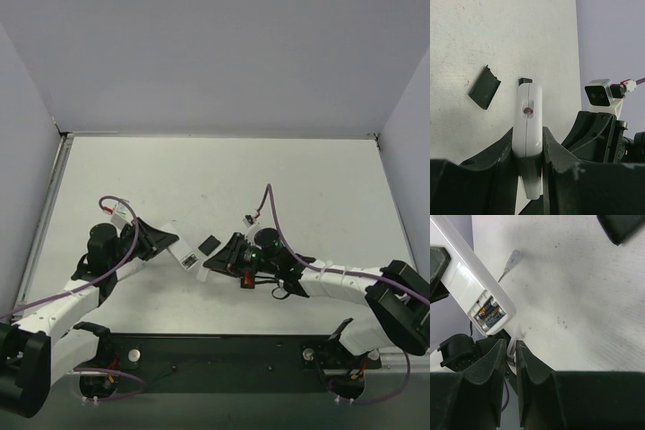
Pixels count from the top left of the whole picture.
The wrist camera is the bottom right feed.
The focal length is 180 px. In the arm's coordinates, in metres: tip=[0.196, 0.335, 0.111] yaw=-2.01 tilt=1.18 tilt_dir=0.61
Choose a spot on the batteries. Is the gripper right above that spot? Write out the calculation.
Batteries: pixel (492, 319)
Going straight down, the gripper lands at: (598, 323)
Gap right in the picture ≈ -0.027 m
Gap up in the picture ≈ 0.014 m
Picture right, in the arm's axes = (cos(yaw), sin(yaw)) = (cos(-2.01), sin(-2.01)) = (-0.425, -0.905)
Picture up, in the arm's axes = (-sin(yaw), cos(yaw)) = (0.905, -0.425)
Move = gap right * picture right + gap up * picture up = -0.027 * (-0.425, -0.905) + 0.014 * (0.905, -0.425) = (0.024, 0.018) m
New position = tip + move = (0.196, 0.335) + (0.024, 0.018) = (0.220, 0.353) m
Distance to move = sqrt(0.024^2 + 0.018^2) = 0.030 m
Lined up (within 0.02 m)? 0.030 >= 0.02, so no
